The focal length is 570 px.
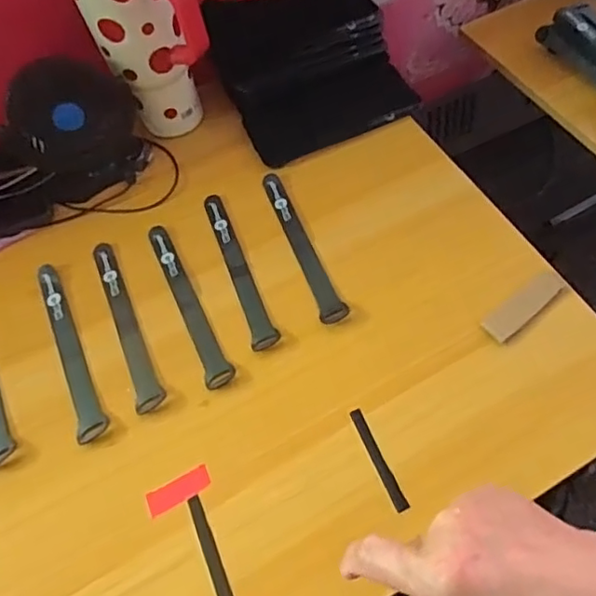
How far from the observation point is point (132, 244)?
60.0 centimetres

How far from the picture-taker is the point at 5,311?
1.905ft

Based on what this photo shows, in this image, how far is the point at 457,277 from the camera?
1.712 ft

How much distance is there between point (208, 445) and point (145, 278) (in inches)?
7.23

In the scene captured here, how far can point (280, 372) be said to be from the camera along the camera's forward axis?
503mm

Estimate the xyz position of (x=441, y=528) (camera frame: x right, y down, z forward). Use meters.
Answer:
(0.074, 0.116, 0.294)

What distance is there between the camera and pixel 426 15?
77.0 centimetres

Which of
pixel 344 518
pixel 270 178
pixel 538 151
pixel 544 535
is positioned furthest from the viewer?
pixel 538 151

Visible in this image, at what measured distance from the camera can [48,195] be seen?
638 mm

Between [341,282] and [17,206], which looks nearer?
[341,282]

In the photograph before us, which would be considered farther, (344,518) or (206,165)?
(206,165)

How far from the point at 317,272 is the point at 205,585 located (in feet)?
0.882

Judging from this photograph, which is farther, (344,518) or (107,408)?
(107,408)

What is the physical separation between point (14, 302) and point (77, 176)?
0.491 ft

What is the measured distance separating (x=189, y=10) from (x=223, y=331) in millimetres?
301

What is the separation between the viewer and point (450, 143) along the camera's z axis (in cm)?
112.3

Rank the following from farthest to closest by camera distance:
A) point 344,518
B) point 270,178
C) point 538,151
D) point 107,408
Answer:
point 538,151 → point 270,178 → point 107,408 → point 344,518

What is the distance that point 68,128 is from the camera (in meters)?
0.577

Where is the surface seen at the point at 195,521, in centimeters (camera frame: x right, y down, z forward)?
(-7.6, 16.7, 45.7)

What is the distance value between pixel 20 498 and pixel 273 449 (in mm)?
198

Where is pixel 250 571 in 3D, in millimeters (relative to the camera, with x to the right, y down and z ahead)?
(-33, 195, 434)

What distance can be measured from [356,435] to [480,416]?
101 millimetres

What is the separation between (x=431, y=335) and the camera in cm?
49.8
